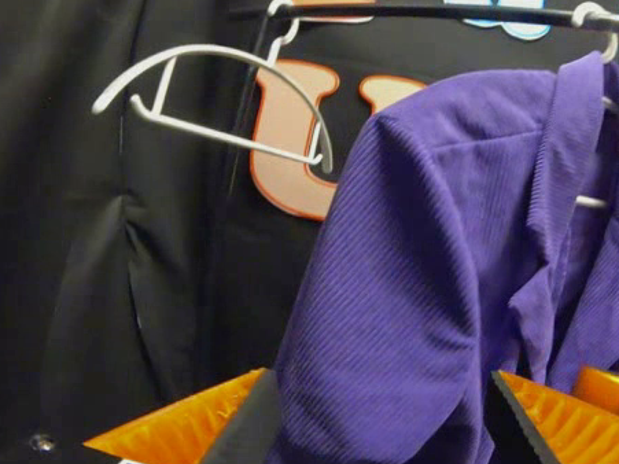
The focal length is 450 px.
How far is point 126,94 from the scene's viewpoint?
793mm

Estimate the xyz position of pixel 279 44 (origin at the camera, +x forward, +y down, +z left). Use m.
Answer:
(0.449, -0.234, 0.041)

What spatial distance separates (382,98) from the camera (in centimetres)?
74.4

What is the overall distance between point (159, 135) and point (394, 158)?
2.286 ft

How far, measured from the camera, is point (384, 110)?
25.0cm

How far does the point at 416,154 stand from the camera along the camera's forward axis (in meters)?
0.23

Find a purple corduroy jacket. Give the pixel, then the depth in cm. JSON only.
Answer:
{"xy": [460, 287], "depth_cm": 22.1}

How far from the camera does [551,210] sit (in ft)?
0.84

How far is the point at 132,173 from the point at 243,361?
0.49m

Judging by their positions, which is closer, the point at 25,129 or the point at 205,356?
the point at 25,129

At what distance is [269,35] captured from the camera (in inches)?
17.96

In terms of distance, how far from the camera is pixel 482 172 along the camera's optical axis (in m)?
0.26

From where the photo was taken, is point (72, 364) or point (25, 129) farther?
point (72, 364)

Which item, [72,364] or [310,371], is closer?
[310,371]

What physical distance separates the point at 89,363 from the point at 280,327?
0.39m

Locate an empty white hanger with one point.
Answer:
(207, 102)

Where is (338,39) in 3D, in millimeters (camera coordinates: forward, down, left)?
(741, -403, -43)

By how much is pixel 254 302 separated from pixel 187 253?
181 millimetres

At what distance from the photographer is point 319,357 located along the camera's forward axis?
233 mm
